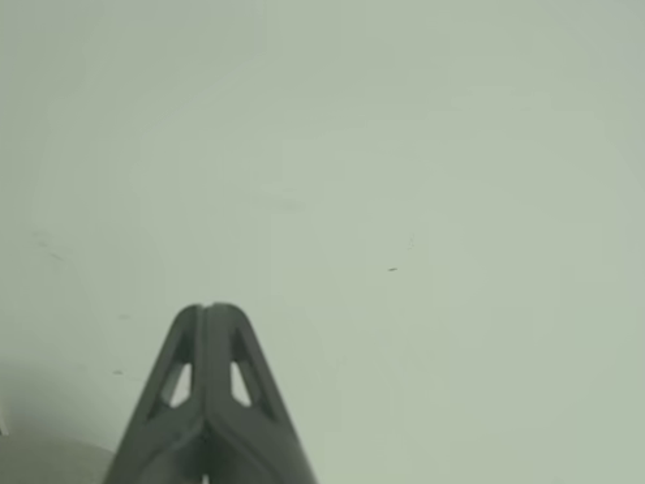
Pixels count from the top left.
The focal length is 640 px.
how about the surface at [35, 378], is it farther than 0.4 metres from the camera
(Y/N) Y
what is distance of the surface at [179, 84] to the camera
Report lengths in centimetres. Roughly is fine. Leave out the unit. 61
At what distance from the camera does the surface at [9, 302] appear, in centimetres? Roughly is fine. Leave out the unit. 69
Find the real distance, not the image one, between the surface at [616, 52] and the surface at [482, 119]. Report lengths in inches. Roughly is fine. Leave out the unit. 5
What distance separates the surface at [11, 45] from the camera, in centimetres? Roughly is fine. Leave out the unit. 57
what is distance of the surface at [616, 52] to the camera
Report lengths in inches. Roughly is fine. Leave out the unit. 25
